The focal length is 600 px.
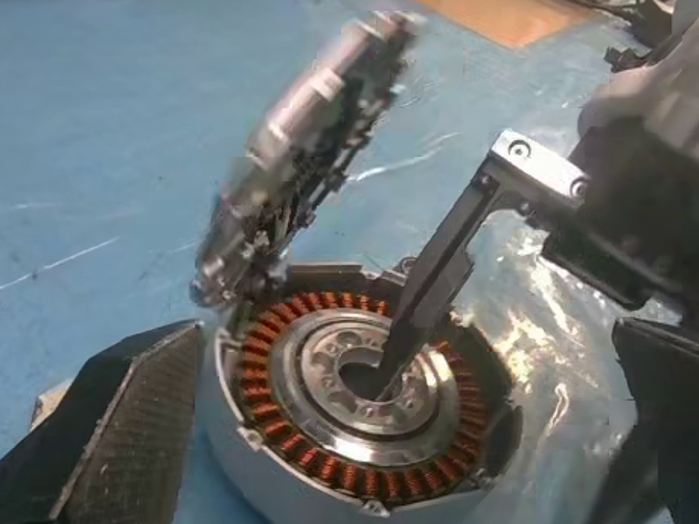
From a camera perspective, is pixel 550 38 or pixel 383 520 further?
pixel 550 38

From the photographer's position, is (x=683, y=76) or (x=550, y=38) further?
(x=550, y=38)

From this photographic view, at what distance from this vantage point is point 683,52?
0.11 meters

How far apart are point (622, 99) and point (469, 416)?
9.8 cm

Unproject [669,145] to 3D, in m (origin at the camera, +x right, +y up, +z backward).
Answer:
(0.060, 0.022, -0.113)

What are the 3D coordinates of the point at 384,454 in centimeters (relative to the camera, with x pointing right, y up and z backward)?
(1.0, -5.3, -16.4)

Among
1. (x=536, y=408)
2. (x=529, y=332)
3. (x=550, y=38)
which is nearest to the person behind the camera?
(x=536, y=408)

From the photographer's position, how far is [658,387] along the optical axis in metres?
0.09

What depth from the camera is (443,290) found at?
0.554ft

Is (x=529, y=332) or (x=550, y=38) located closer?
(x=529, y=332)

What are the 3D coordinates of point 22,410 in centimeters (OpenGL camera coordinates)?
(-9.3, -4.2, -16.7)

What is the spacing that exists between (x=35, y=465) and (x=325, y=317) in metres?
0.13

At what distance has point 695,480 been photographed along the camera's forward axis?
76 millimetres

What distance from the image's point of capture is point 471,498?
0.526 ft

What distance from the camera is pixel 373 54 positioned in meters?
0.14

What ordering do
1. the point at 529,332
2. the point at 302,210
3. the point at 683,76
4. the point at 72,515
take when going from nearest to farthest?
the point at 72,515 → the point at 683,76 → the point at 302,210 → the point at 529,332

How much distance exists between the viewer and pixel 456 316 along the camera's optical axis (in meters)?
0.21

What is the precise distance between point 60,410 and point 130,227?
0.595 feet

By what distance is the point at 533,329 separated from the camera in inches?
10.66

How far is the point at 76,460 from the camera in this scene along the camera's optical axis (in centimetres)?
6.2

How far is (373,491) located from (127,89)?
267 mm

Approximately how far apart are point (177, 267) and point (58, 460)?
174 mm

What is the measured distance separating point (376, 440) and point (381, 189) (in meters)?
0.18
